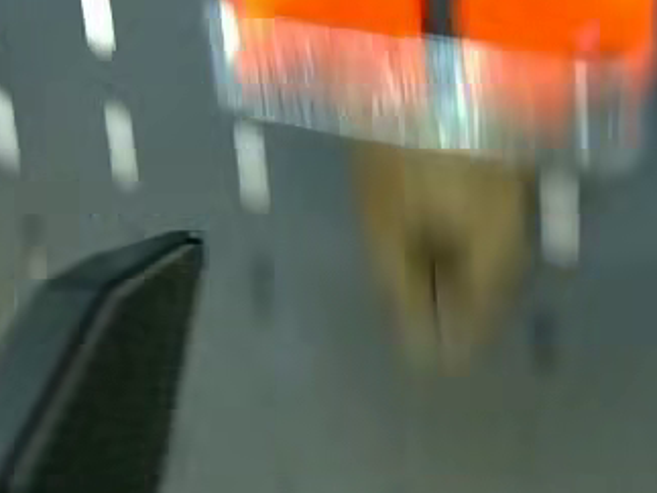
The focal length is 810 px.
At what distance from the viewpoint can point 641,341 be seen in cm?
11.9

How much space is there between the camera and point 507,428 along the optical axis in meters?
0.136

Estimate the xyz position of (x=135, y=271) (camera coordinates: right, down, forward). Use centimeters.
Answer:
(-1.9, 0.2, 8.2)

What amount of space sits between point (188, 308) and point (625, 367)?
0.068 m

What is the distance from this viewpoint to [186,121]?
0.127 m

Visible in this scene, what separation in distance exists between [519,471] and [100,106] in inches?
3.66

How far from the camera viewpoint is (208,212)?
0.133 metres

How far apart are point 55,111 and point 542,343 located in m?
0.087

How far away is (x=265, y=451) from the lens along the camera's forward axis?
0.160 metres

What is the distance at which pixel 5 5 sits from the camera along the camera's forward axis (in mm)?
129

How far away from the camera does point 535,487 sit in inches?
5.52

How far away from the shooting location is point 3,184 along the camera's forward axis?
14.4 centimetres

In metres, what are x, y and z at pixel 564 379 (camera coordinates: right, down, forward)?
(0.038, 0.021, 0.127)

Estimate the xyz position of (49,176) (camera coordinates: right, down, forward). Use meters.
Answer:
(-0.047, -0.012, 0.140)

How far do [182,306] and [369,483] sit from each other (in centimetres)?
7.5

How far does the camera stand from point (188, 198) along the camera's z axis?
0.436 feet
